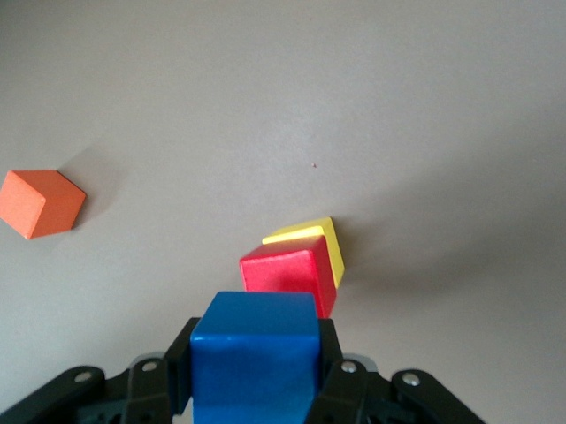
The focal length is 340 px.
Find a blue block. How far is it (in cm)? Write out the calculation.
Location: (254, 340)
Edges: (192, 357), (318, 357)
Size in the image = 318 − 192 = 126 px
Physical size ≈ 4.5 cm
Depth = focal length × physical size / size in the image = 340 × 4.5 / 126 = 12.1 cm
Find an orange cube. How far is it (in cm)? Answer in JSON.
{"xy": [42, 202], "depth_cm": 30.9}
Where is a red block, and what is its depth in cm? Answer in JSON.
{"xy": [292, 265], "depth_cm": 18.9}
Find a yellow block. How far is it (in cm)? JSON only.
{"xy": [319, 227], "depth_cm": 24.9}
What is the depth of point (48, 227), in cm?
33.1
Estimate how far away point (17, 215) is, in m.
0.32
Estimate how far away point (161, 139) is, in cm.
32.7
